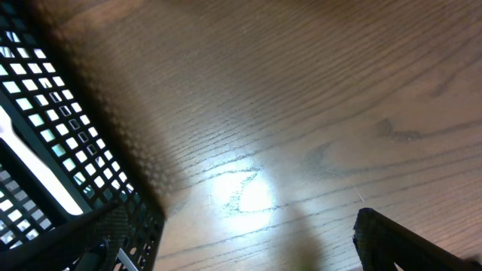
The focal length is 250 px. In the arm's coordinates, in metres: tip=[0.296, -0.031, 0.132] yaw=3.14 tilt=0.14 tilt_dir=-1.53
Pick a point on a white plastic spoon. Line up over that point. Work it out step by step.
White plastic spoon: pixel (39, 168)
Where the gripper would land: (240, 127)
Gap right in the image: about -0.201 m
Gap up in the image: about -0.041 m
Image right, in the arm's axes = (cos(yaw), sin(yaw)) = (cos(3.14), sin(3.14)) = (-1.000, 0.002)
Image up, in the arm's axes = (-sin(yaw), cos(yaw)) = (-0.002, -1.000)
Move = gap right * image right + gap up * image up = -0.201 * (-1.000, 0.002) + (-0.041) * (-0.002, -1.000) = (0.201, 0.041) m
Target = tip + move = (0.296, -0.031) + (0.201, 0.041) = (0.497, 0.010) m
Length of the move = sqrt(0.201^2 + 0.041^2) = 0.205 m
Already lined up (within 0.02 m)? 0.205 >= 0.02, so no
